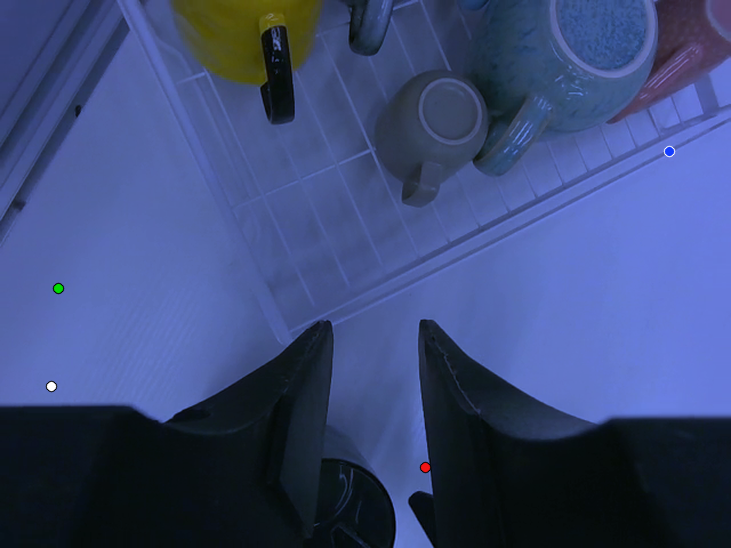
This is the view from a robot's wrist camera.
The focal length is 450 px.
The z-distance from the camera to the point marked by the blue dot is 0.417 m.
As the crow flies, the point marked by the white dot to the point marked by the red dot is 0.276 m.
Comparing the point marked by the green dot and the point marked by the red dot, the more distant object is the point marked by the red dot.
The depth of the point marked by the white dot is 0.296 m.
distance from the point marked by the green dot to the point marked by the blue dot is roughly 0.523 m
